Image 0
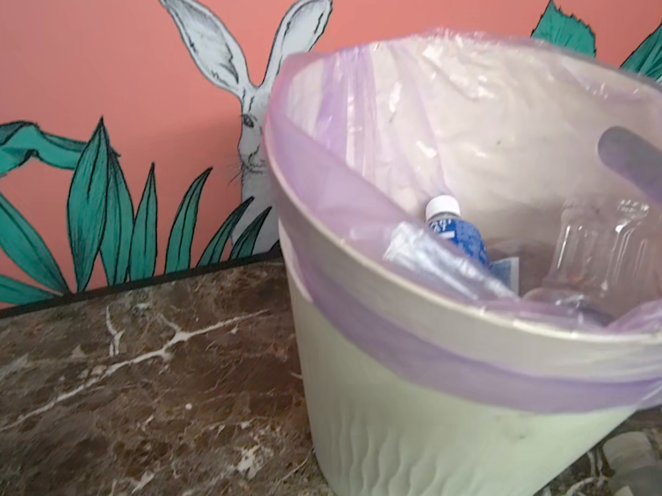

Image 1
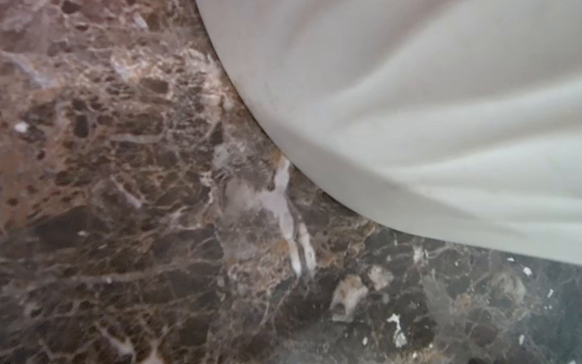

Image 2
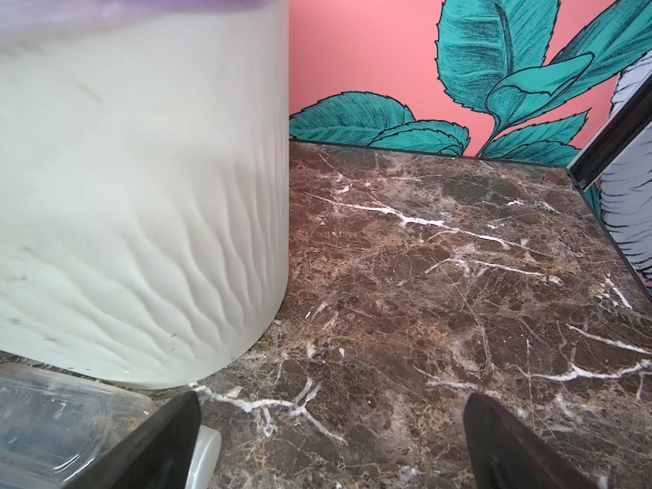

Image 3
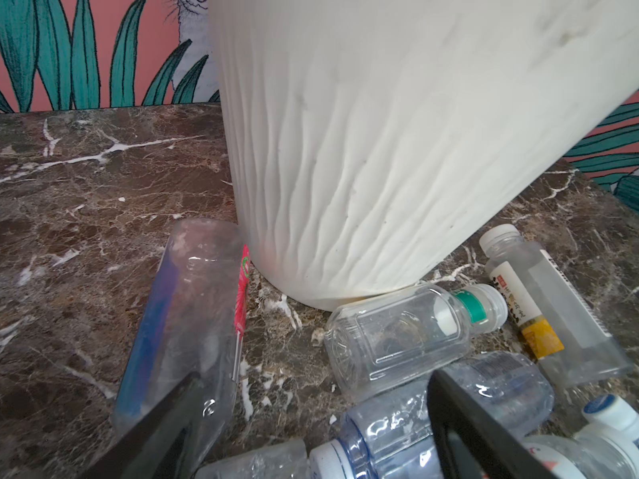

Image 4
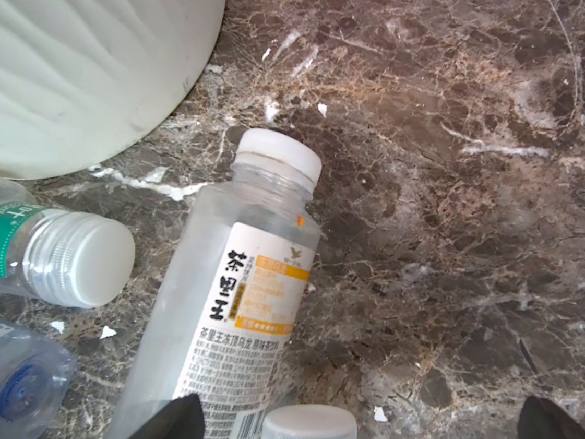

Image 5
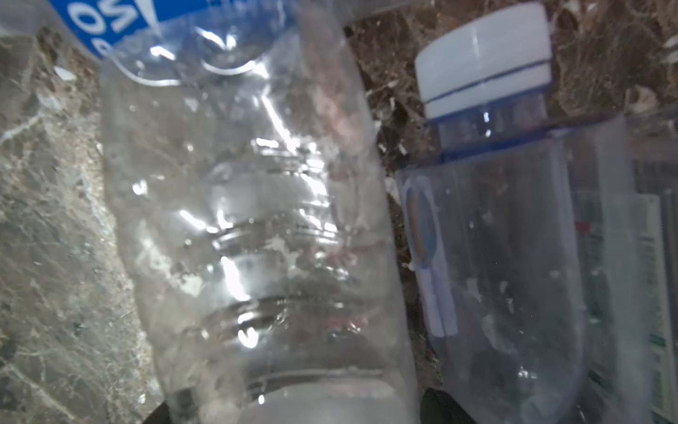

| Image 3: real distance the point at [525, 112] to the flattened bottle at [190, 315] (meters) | 0.197 |
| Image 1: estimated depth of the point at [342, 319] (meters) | 0.128 |
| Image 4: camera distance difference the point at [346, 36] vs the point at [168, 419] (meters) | 0.122 |
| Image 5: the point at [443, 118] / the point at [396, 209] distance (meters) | 0.040 |
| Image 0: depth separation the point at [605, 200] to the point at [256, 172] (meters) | 0.241 |
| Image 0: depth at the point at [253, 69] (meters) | 0.487 |
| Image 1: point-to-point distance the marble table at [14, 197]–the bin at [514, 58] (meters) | 0.110 |
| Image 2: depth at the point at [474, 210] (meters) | 0.389 |
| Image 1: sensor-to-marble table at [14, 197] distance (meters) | 0.092 |
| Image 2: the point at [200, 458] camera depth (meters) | 0.177 |
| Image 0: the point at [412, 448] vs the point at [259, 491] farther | point at [259, 491] |
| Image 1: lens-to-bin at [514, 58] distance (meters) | 0.038 |
